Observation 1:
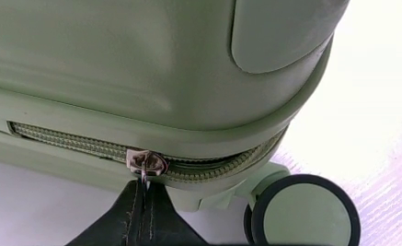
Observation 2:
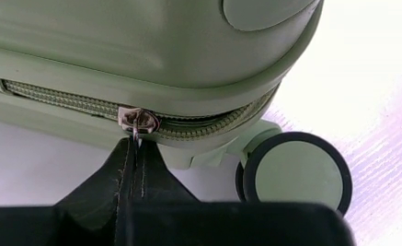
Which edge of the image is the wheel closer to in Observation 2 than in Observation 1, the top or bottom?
Top.
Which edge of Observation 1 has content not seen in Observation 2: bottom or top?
Top.
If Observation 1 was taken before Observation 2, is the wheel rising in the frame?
Yes.
